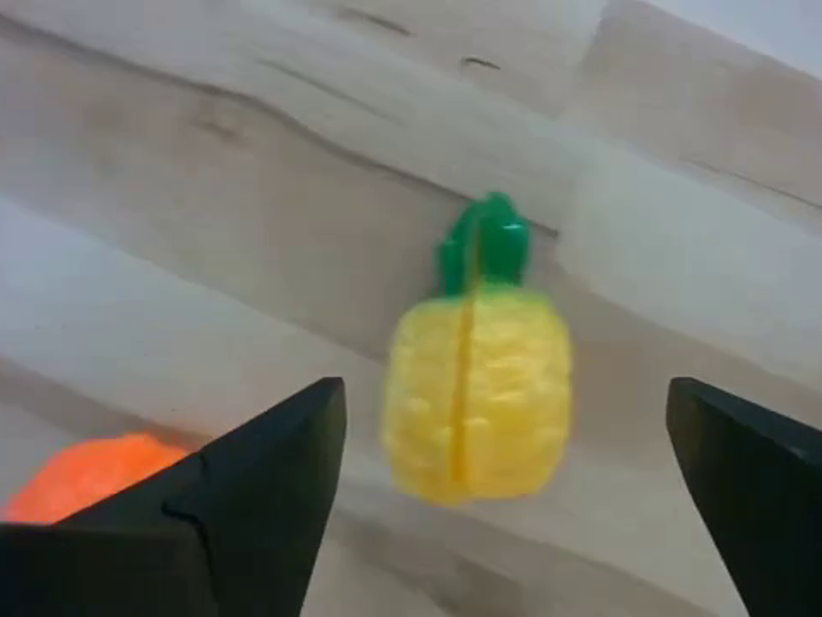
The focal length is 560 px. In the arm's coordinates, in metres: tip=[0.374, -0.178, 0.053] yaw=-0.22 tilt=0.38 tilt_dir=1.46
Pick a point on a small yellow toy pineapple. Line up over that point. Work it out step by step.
Small yellow toy pineapple: at (478, 388)
Where the gripper would land: (521, 390)
Offset right in the image ≈ -0.010 m
Offset up in the image ≈ 0.001 m
Image right, in the arm's axes = (cos(yaw), sin(yaw)) = (cos(-0.22), sin(-0.22)) = (0.976, -0.218)
Image up, in the arm's axes = (-sin(yaw), cos(yaw)) = (0.218, 0.976)
Move = offset right × image right + offset up × image up = -0.010 × (0.976, -0.218) + 0.001 × (0.218, 0.976) = (-0.010, 0.003) m
New position = tip + move = (0.374, -0.178) + (-0.010, 0.003) = (0.364, -0.175) m
Distance to move = √((-0.010)² + 0.003²) = 0.010 m
Lined up already (within 0.02 m)? 0.010 < 0.02, so yes
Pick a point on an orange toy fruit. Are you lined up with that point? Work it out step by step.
Orange toy fruit: at (101, 465)
Where the gripper would land: (521, 390)
Offset right in the image ≈ -0.105 m
Offset up in the image ≈ -0.021 m
Image right, in the arm's axes = (cos(yaw), sin(yaw)) = (cos(-0.22), sin(-0.22)) = (0.976, -0.218)
Image up, in the arm's axes = (-sin(yaw), cos(yaw)) = (0.218, 0.976)
Move = offset right × image right + offset up × image up = -0.105 × (0.976, -0.218) + (-0.021) × (0.218, 0.976) = (-0.107, 0.002) m
New position = tip + move = (0.374, -0.178) + (-0.107, 0.002) = (0.267, -0.176) m
Distance to move = √((-0.107)² + 0.002²) = 0.107 m
Lined up (within 0.02 m)? 0.107 ≥ 0.02, so no
